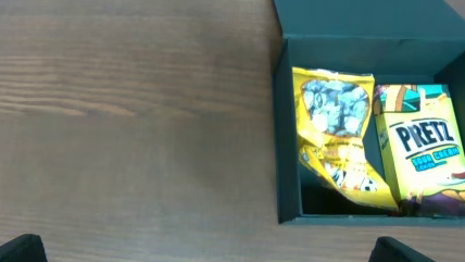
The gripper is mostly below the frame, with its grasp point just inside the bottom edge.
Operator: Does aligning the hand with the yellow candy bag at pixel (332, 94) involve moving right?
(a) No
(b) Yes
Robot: b
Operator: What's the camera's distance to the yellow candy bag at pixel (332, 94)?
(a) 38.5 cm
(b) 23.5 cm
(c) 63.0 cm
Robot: a
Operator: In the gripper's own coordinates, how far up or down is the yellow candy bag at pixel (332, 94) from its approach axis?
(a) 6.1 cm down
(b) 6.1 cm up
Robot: a
